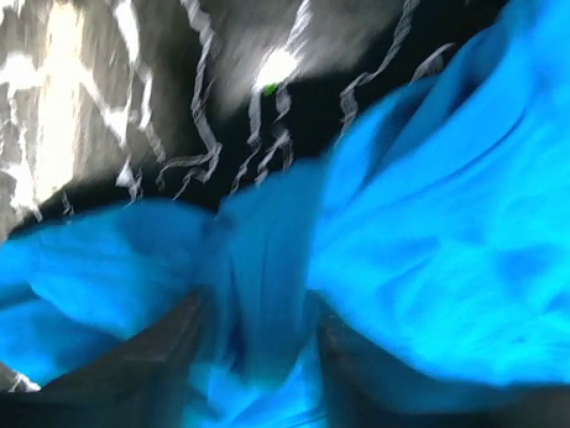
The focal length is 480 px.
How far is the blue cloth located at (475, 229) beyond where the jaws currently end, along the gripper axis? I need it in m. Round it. About 0.03 m.
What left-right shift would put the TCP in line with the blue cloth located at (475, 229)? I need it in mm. From here, 80 mm right.
